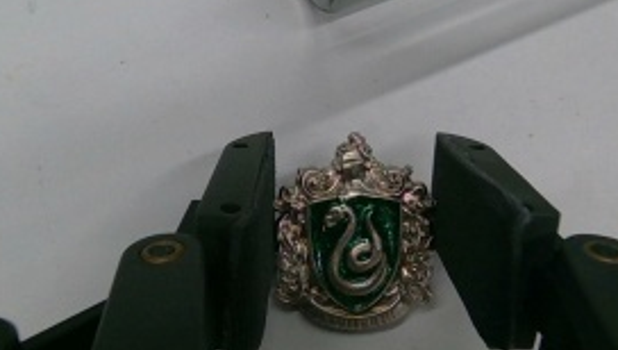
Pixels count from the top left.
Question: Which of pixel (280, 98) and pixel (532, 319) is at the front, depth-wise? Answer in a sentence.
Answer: For pixel (280, 98) versus pixel (532, 319), closer to the camera is pixel (532, 319).

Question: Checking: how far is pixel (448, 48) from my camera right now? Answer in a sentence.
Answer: The camera is separated from pixel (448, 48) by 12.6 centimetres.

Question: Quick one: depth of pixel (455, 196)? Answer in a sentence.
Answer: Pixel (455, 196) sits 8.9 centimetres from the camera.

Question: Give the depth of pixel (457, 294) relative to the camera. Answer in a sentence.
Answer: From the lens, pixel (457, 294) is about 9.9 centimetres away.

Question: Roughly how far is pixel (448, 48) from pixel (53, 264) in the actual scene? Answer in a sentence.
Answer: Pixel (448, 48) and pixel (53, 264) sit about 10.6 centimetres from each other.

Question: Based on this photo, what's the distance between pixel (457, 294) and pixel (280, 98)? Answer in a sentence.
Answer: From pixel (457, 294) to pixel (280, 98) it is 6.0 centimetres.

